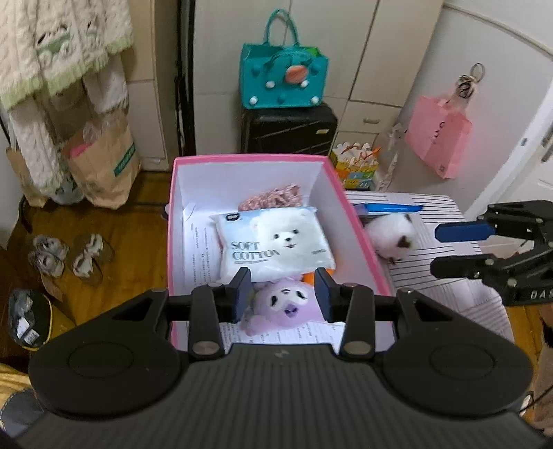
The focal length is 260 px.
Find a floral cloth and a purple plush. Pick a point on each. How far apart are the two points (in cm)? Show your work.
Floral cloth: pixel (273, 197), depth ≈ 35.8 cm
Purple plush: pixel (287, 306), depth ≈ 28.5 cm
Offset in the image plane ≈ 13.1 cm
Depth offset = 35.8 - 28.5 = 7.3 cm
Total distance = √(offset in the image plane² + depth offset²) = √(13.1² + 7.3²) = 15.0 cm
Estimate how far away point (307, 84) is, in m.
0.837
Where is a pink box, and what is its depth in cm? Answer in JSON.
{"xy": [249, 158], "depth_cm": 32.9}
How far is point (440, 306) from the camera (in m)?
0.078
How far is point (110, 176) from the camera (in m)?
0.858
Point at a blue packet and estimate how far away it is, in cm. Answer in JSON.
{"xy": [391, 208], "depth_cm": 37.2}
